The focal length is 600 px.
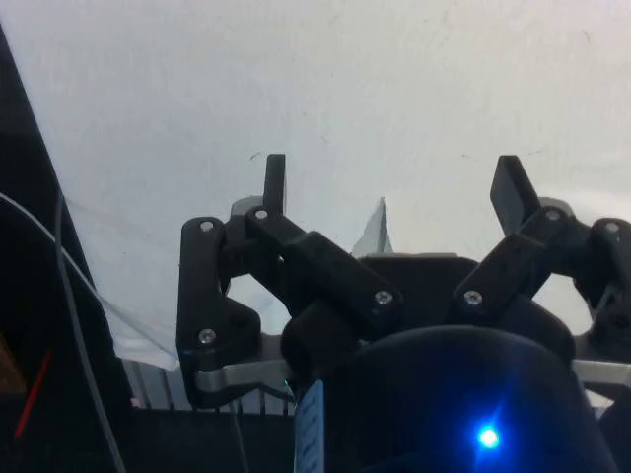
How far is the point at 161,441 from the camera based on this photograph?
1.163m

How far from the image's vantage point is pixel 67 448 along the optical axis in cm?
118.1

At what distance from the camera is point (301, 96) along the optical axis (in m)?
0.599

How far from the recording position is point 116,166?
678 mm

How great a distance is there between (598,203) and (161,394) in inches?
30.26

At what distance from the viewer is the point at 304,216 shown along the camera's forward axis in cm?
71.8

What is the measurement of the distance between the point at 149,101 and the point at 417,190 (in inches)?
11.98

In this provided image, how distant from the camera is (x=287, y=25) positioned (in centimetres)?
54.6

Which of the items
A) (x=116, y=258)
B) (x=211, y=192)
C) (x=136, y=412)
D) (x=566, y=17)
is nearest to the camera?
(x=566, y=17)

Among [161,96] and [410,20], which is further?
[161,96]

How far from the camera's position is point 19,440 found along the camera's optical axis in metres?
1.186

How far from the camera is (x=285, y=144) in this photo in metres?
0.644

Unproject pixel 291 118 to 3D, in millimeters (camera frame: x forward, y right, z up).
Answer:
(619, -27, 133)

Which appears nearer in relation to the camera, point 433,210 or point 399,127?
point 399,127

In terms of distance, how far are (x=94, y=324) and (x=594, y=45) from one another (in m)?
0.757

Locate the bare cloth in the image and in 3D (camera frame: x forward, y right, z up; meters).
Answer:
(394,88), at (0.588, 0.076, 0.155)

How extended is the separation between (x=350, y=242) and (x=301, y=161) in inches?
5.40

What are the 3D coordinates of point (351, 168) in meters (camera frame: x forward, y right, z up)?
(0.663, 0.038, 0.087)
